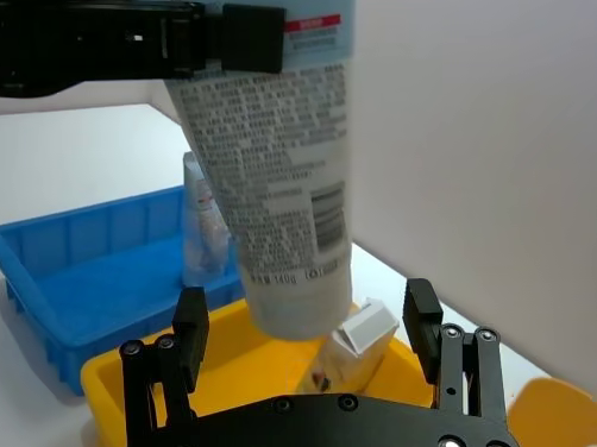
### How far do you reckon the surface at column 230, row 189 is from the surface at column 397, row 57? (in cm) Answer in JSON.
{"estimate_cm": 46.7}

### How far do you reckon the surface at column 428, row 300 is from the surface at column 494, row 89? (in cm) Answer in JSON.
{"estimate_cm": 40.2}

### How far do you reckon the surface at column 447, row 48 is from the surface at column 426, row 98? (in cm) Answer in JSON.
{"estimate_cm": 6.0}

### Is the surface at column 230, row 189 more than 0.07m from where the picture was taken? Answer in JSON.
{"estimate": true}

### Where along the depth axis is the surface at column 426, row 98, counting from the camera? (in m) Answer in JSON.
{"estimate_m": 0.552}

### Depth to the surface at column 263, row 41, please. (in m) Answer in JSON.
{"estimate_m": 0.123}

